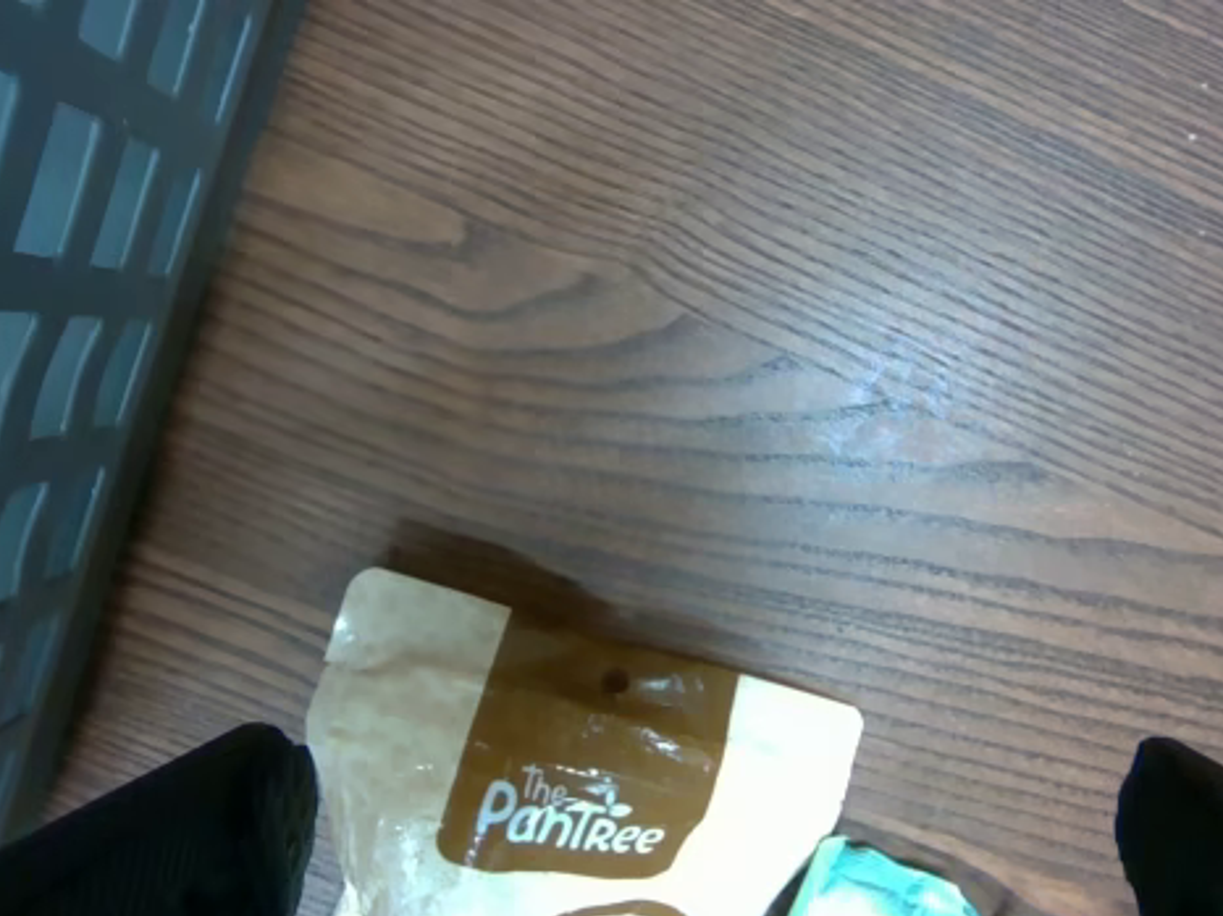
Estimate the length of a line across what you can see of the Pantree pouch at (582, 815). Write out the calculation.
Real span ≈ 14.3 cm
Endpoints: (307, 736), (792, 875)
Span in the image = √((792 - 307)² + (875 - 736)²) = 505 px
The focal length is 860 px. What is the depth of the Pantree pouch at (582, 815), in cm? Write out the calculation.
Distance from the camera = focal length × real span / span in the image = 860 × 14.3 / 505 = 24.4 cm
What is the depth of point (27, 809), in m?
0.229
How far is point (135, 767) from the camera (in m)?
0.252
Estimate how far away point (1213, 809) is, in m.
0.079
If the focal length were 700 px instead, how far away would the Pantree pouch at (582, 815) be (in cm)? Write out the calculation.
Distance from the camera = focal length × real span / span in the image = 700 × 14.3 / 505 = 19.8 cm
